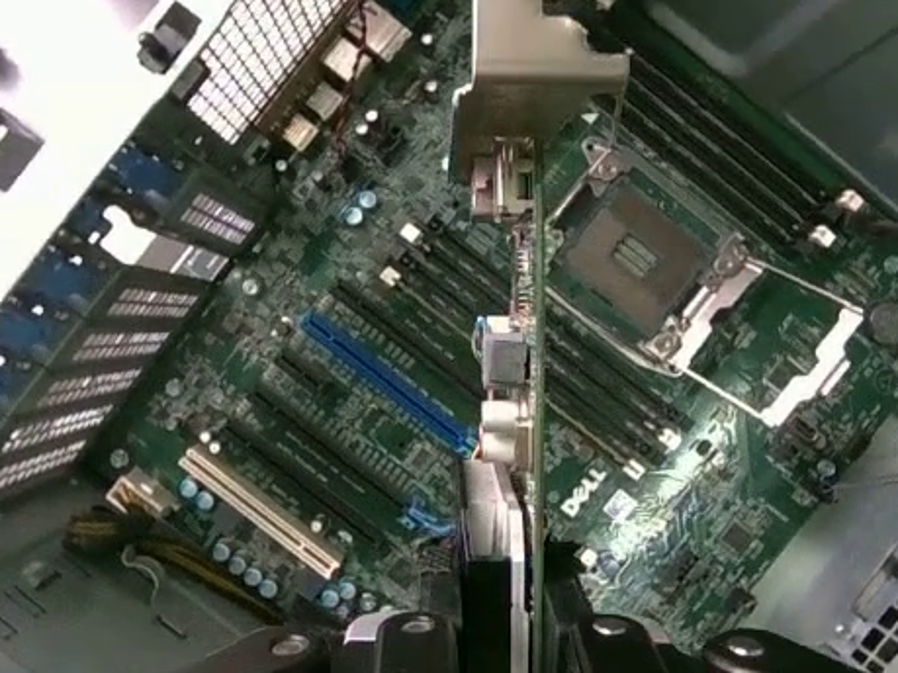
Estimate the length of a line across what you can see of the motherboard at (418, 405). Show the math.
Real size ≈ 31.8 cm
Edges: (270, 601), (687, 53)
Size in the image = √((687 − 270)² + (601 − 53)²) = 689 px
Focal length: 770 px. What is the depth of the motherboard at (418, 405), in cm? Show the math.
Distance from the camera = focal length × real size / size in the image = 770 × 31.8 / 689 = 35.5 cm
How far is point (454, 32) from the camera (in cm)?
35.3
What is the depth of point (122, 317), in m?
0.28
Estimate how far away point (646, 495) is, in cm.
35.8
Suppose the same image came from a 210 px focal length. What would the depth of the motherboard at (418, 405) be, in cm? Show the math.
Distance from the camera = focal length × real size / size in the image = 210 × 31.8 / 689 = 9.7 cm
